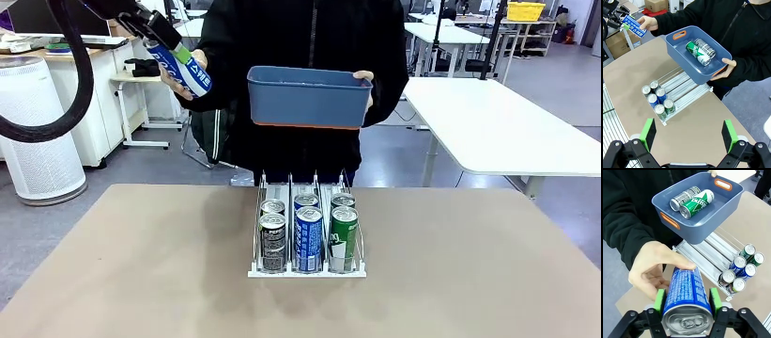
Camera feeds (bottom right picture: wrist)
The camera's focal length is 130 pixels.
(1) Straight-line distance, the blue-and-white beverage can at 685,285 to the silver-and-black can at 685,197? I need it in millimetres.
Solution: 347 millimetres
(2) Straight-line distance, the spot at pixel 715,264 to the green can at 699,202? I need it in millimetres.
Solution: 330 millimetres
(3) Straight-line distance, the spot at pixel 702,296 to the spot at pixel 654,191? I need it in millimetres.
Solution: 454 millimetres
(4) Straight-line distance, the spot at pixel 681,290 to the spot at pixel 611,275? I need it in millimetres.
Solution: 1798 millimetres
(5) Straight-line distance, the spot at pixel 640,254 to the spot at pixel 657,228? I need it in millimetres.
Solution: 392 millimetres
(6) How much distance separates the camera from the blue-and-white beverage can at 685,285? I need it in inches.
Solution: 5.1 inches
